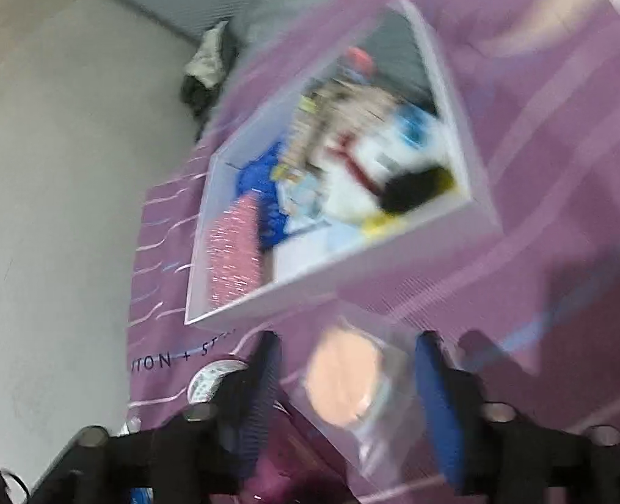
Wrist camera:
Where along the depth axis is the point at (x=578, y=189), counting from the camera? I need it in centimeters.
Around 12.1 centimeters.
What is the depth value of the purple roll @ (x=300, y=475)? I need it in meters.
0.145 meters from the camera.
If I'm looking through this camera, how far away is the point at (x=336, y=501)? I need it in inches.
Estimated at 5.8 inches.
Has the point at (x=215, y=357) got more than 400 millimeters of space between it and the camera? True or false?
False
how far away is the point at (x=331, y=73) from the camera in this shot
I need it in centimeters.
26.0 centimeters or so.
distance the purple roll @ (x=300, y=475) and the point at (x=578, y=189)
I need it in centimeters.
17.0 centimeters
